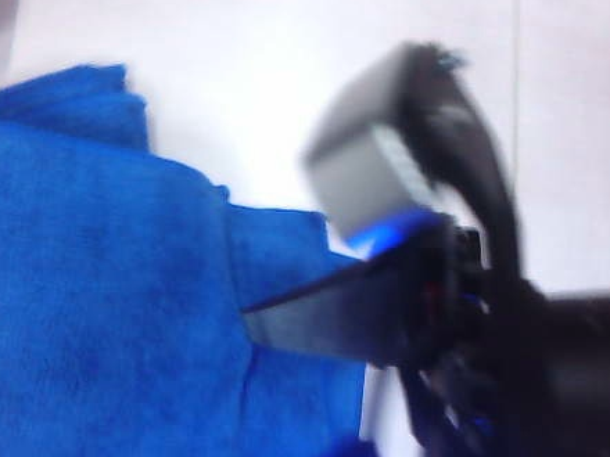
**Depth-wise, which is further back, pixel (609, 183) or pixel (45, 413)?**
pixel (609, 183)

**Compute the depth of pixel (283, 86) in camera coordinates. I need it in millimetres. No need to be exact. Digits only.**
307

**How far is pixel (25, 227) from me, looking through this camera (millimetres)? No need to be exact. Digits only.**
214

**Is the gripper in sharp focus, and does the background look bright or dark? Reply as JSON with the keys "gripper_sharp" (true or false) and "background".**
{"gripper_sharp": false, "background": "bright"}

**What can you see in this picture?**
I can see a blurry black and grey gripper at the right, over a blue cloth that lies on a whitish surface.

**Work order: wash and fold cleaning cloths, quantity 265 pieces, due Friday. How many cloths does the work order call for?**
The work order calls for 265 pieces.

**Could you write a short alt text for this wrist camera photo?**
A dark robotic gripper reaches over blue fabric on a pale surface.

**How far back from the lens is the rag at (56, 344) (millimetres)? No need to be exact. Digits only.**
216

